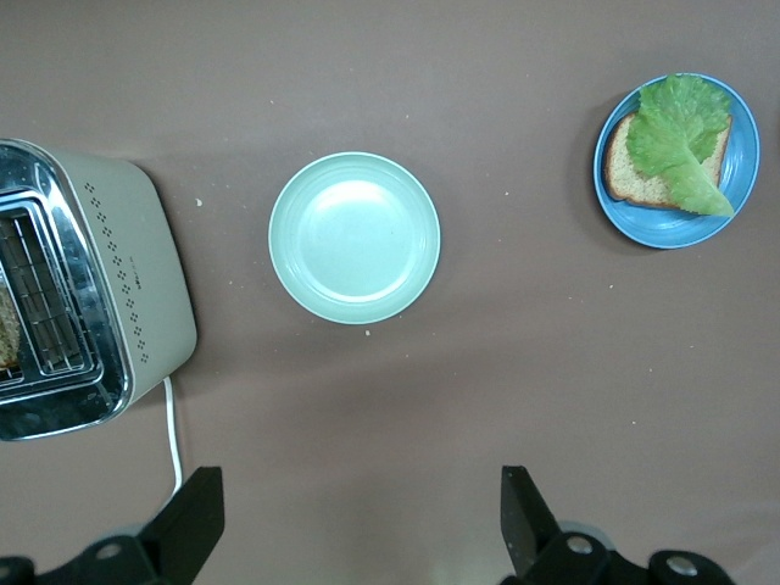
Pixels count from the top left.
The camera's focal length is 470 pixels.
To reach the toaster from the image centre, should the gripper move towards or away from the image's right edge?
A: towards
B: away from
B

If I nudge the toaster horizontally to increase its separation from the gripper, does it move right or left?
A: right
B: left
B

